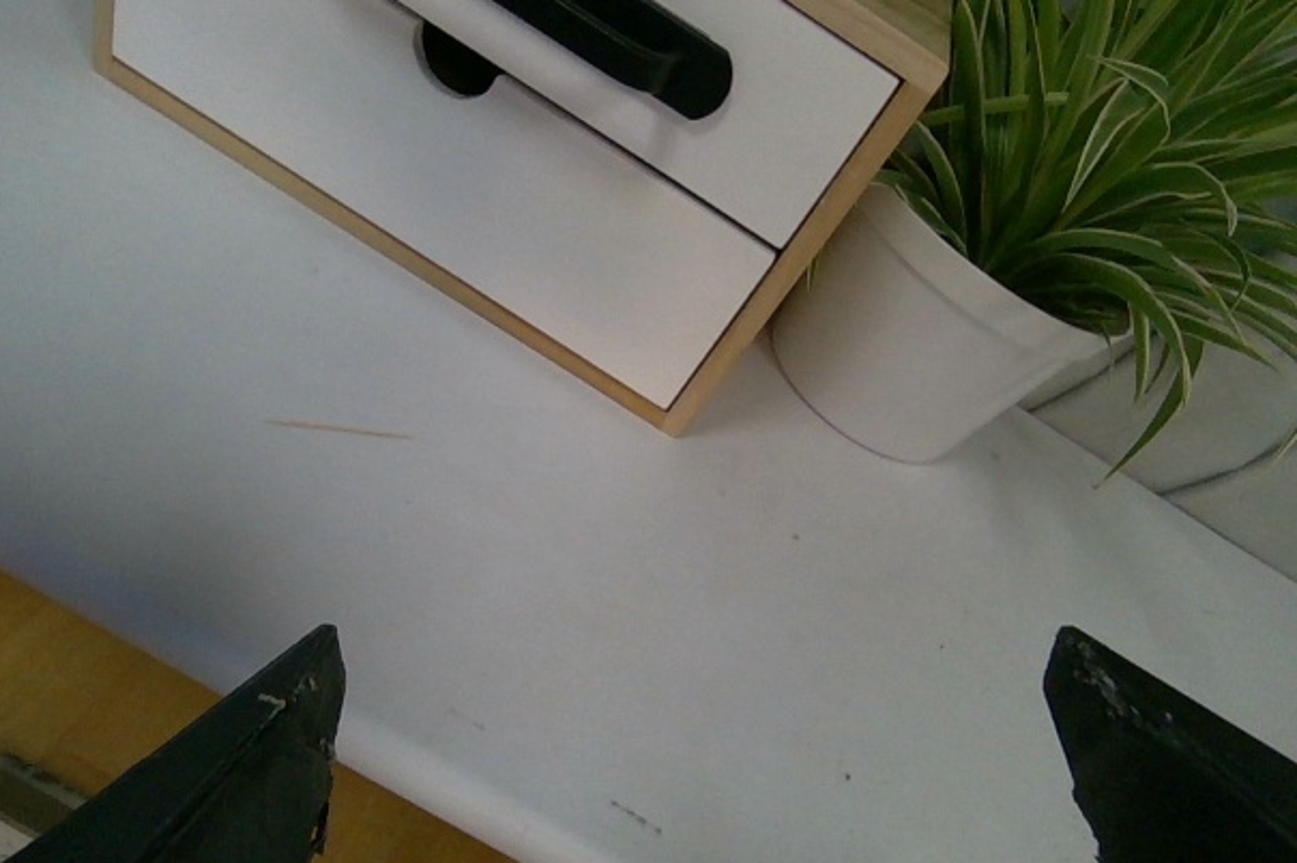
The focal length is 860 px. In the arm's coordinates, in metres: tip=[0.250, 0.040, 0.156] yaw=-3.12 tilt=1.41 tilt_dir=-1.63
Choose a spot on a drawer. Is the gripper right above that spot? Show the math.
Drawer: at (771, 112)
Where the gripper would land: below the picture
Offset right in the picture ≈ 0.059 m
Offset up in the picture ≈ 0.271 m
Picture right, in the arm's axes = (cos(yaw), sin(yaw)) = (cos(-3.12), sin(-3.12)) = (-1.000, -0.022)
Picture up, in the arm's axes = (-sin(yaw), cos(yaw)) = (0.022, -1.000)
Move = offset right × picture right + offset up × picture up = 0.059 × (-1.000, -0.022) + 0.271 × (0.022, -1.000) = (-0.053, -0.272) m
Target = tip + move = (0.250, 0.040) + (-0.053, -0.272) = (0.197, -0.232) m
Length of the move = √((-0.053)² + (-0.272)²) = 0.277 m
Lined up (within 0.02 m)? 0.277 ≥ 0.02, so no
